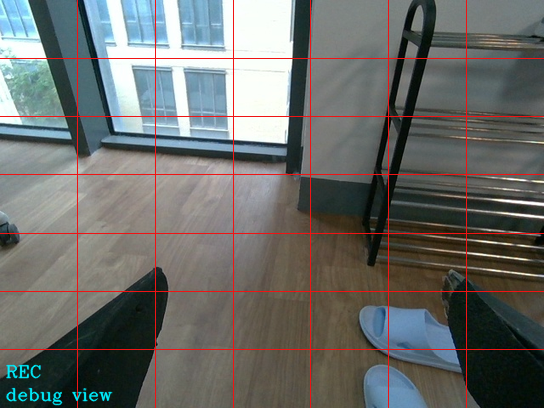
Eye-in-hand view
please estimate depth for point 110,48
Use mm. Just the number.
1399

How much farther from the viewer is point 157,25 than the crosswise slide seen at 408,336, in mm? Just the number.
706

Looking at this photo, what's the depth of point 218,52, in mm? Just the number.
1314

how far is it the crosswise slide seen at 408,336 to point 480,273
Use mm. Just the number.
340

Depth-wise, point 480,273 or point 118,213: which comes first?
point 480,273

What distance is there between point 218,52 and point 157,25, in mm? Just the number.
257

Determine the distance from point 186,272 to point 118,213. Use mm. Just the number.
373

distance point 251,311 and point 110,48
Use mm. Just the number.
1280

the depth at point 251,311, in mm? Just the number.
716

